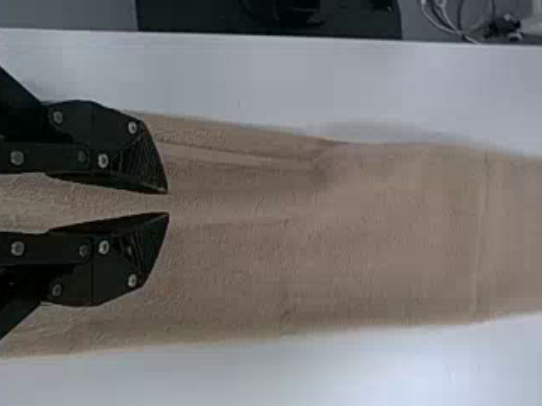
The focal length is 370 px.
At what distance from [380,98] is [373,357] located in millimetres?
239

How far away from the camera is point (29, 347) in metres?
0.25

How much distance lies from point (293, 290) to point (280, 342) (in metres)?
0.05

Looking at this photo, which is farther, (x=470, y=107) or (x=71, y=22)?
(x=71, y=22)

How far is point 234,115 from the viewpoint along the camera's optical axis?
0.28m

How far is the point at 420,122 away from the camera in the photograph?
0.34m

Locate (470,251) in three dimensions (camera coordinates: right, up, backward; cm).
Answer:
(18.9, -4.6, -33.7)

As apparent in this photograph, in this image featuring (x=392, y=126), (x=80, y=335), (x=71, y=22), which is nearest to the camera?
(x=80, y=335)

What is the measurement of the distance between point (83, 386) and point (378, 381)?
24.8cm

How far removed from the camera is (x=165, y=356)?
11.19 inches

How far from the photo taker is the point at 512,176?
362 millimetres

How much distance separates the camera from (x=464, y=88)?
35.1 cm

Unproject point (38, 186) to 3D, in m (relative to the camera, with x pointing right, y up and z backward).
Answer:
(-0.149, 0.010, -0.242)

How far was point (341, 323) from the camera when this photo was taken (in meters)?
0.31

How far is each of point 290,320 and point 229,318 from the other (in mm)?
49

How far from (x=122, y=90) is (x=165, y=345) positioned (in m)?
0.19

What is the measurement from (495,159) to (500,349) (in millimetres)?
208

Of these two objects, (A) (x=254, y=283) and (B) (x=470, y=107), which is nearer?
(A) (x=254, y=283)

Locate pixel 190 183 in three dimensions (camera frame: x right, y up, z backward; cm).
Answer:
(-5.8, 1.4, -27.0)

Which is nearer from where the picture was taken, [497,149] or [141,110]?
[141,110]

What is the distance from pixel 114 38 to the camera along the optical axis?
257 mm

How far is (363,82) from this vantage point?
1.037 feet

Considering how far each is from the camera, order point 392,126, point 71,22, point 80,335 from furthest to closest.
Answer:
point 71,22 → point 392,126 → point 80,335
